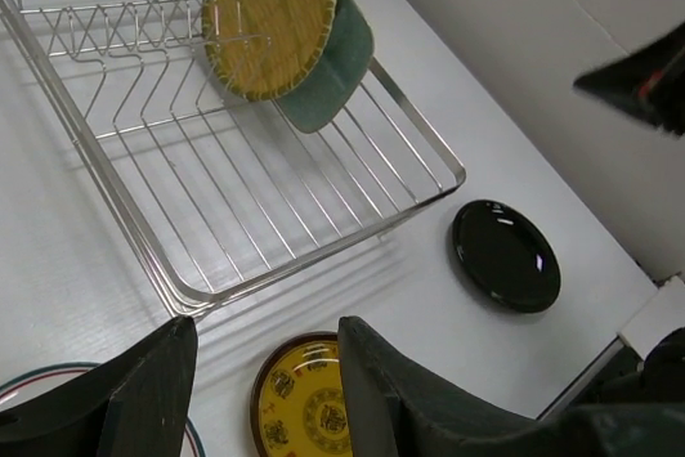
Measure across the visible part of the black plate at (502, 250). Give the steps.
Real size ≈ 14.9 cm
Opposite edges: (460, 210), (553, 303)
Size in the image = √((553 - 460)² + (303 - 210)²) = 132 px
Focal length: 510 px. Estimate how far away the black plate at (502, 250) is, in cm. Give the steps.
Distance = focal length × real size / size in the image = 510 × 14.9 / 132 = 57.6 cm
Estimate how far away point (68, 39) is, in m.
0.532
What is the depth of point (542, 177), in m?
0.711
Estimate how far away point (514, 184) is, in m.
0.678
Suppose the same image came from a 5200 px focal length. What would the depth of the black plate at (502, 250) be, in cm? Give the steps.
Distance = focal length × real size / size in the image = 5200 × 14.9 / 132 = 587.0 cm
